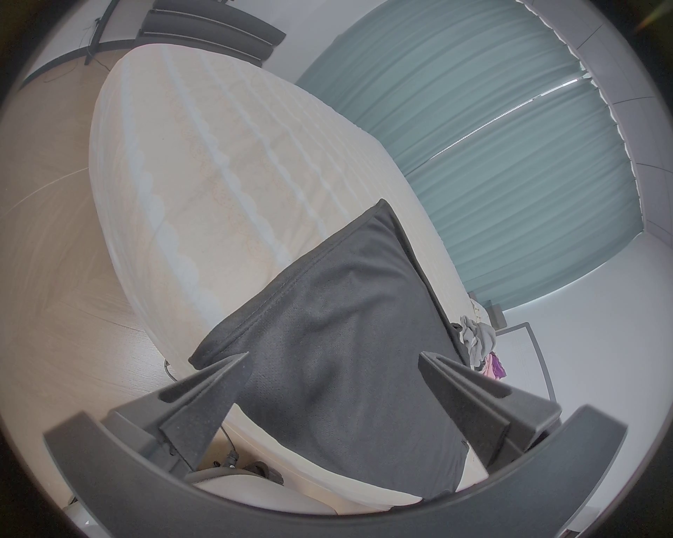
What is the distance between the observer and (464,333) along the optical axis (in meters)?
0.591

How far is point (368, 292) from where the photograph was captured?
222 millimetres

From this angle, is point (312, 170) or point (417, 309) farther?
point (417, 309)

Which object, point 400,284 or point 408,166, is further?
point 408,166

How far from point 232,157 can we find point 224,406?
0.209 metres

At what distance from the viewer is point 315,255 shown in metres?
0.181

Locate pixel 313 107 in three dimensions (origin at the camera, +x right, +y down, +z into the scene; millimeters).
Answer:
(-65, -473, 419)

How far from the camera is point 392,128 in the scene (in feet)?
4.300

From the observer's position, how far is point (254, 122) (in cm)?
19.9

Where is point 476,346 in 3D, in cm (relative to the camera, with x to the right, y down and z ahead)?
(51.7, 28.4, 53.3)

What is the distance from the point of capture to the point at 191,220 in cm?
11.3

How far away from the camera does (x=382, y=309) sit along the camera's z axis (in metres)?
0.232

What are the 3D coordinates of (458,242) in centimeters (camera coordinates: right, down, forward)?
(113.7, -24.8, 148.2)

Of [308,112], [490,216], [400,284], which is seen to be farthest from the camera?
[490,216]

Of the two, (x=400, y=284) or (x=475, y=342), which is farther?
(x=475, y=342)

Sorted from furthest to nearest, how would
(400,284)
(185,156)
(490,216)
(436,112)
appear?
(490,216), (436,112), (400,284), (185,156)

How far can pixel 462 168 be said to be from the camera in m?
1.199

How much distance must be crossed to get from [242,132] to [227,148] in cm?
4.6

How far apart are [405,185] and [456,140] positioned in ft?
2.568

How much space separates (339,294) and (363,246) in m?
0.098

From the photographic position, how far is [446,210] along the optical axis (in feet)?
4.647

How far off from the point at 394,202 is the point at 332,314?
46.9cm

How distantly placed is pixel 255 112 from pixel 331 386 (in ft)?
1.189
